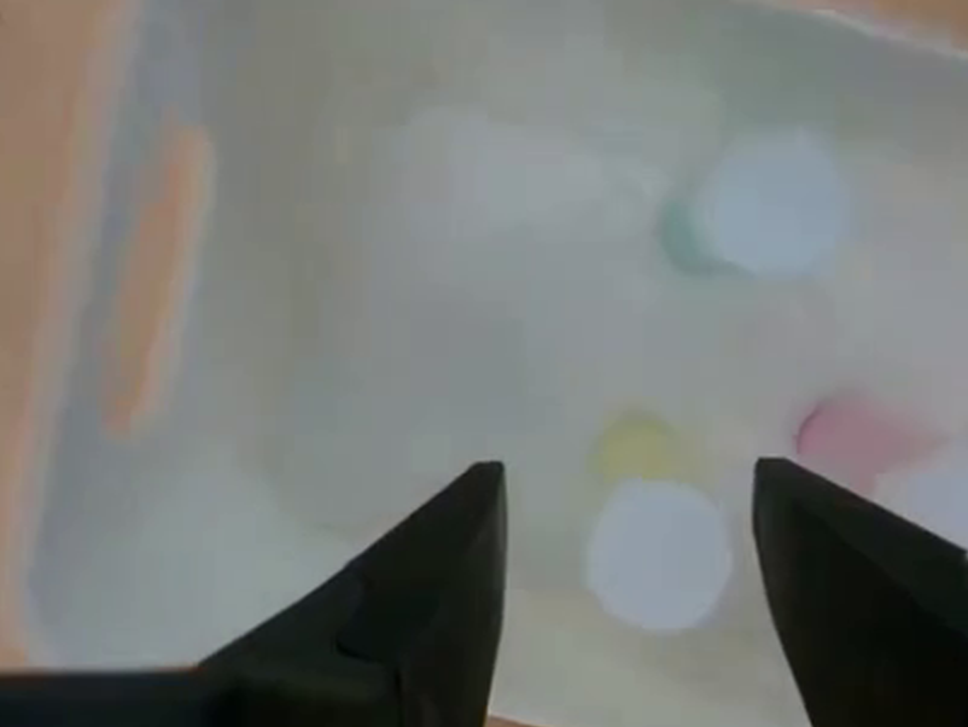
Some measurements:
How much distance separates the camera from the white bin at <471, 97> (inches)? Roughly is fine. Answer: 7
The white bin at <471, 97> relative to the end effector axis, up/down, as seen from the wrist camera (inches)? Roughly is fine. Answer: up: 2
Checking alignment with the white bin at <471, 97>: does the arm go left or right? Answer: left
